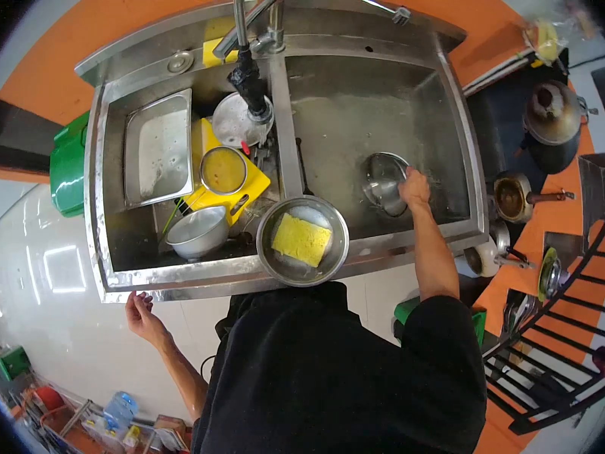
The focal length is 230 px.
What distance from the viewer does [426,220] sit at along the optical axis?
1.430ft

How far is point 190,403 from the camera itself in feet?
1.058

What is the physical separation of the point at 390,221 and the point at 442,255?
273 millimetres

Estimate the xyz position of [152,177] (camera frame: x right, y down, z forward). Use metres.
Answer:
(-0.493, -0.163, 0.633)

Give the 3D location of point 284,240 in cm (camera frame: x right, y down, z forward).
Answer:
(-3.8, 2.8, 48.9)

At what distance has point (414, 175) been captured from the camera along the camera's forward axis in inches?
20.59

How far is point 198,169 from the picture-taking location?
2.192 ft

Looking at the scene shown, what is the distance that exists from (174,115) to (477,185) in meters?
1.007

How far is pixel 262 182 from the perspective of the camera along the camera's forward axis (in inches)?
27.52

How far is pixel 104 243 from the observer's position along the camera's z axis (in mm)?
457

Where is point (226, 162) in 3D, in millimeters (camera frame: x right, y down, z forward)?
(-238, -201, 676)

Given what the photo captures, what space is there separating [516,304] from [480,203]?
700 millimetres

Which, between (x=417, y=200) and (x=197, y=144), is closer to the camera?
(x=417, y=200)

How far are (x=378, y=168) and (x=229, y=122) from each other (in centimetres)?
50.2

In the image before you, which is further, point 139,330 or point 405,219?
point 405,219

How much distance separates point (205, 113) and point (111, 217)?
44.9cm

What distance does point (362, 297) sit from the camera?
142.6 centimetres

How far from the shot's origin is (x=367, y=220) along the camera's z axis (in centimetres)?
66.5

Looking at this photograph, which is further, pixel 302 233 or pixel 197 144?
pixel 197 144

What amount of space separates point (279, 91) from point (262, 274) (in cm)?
43.7

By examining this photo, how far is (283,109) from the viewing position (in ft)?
1.639
